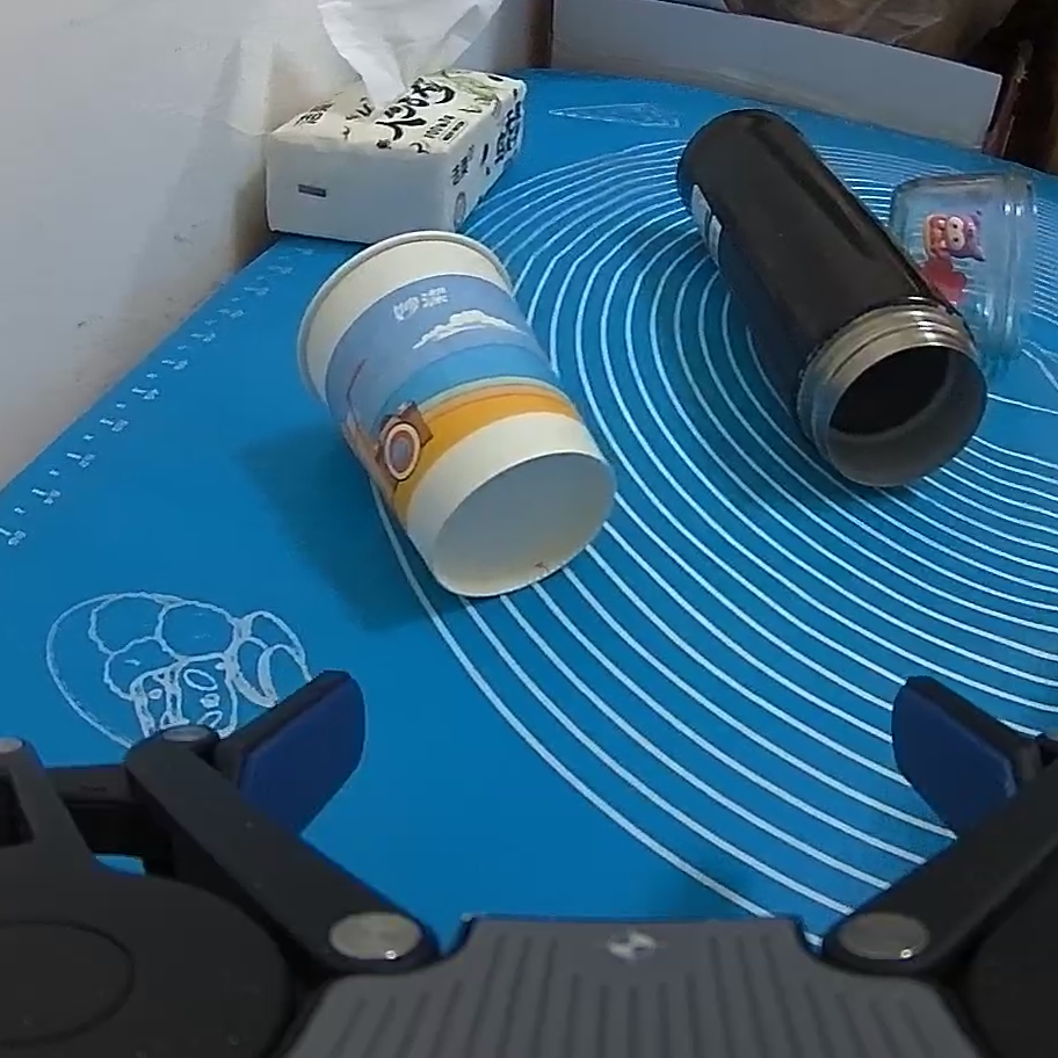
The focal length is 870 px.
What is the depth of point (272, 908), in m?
0.062
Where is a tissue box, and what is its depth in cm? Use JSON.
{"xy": [355, 173], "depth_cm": 34.2}
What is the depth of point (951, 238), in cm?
30.2
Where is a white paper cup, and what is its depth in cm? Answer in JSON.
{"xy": [420, 350], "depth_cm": 20.9}
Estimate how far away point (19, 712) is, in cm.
17.3
